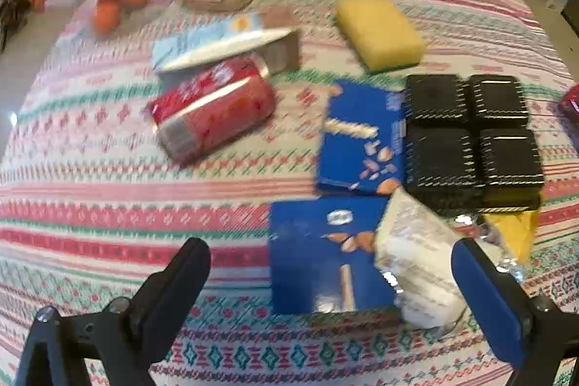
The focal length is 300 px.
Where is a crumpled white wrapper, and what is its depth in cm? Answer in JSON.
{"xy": [416, 266], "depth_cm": 16.0}
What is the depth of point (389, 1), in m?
0.276
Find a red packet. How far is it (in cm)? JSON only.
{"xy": [217, 111], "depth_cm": 18.1}
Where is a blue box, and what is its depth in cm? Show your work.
Position in the image: (324, 256)
Opposite edges: (269, 258), (372, 252)
Apparent span = sqrt((372 - 269)^2 + (258 - 252)^2) = 103 px
Actual span: about 6.0 cm
Depth = focal length * actual span / apparent span = 300 * 6.0 / 103 = 17.5 cm
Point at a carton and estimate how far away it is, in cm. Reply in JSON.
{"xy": [226, 43], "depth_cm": 19.8}
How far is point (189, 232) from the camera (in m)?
0.183
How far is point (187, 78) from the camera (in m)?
0.205
